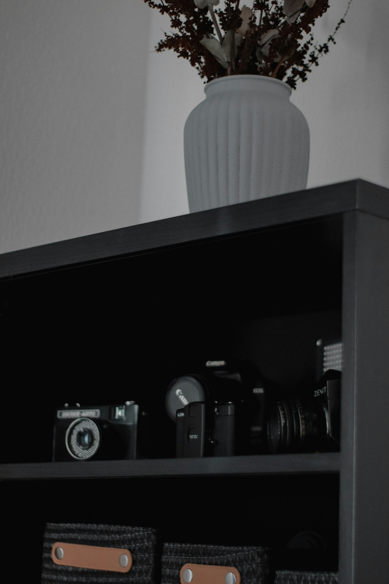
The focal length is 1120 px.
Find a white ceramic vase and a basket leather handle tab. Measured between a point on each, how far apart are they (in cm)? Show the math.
White ceramic vase: at (244, 142), depth ≈ 157.0 cm
Basket leather handle tab: at (91, 557), depth ≈ 155.3 cm
Difference across the image ≈ 61.5 cm
Depth difference = 157.0 − 155.3 = 1.7 cm
Straight-line distance = √(difference across the image² + depth difference²) = √(61.5² + 1.7²) = 61.5 cm
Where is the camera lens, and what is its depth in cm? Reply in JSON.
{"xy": [292, 427], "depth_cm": 144.8}
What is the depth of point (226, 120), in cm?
158.1
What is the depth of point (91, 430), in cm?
159.3
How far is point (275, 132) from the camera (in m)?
1.57
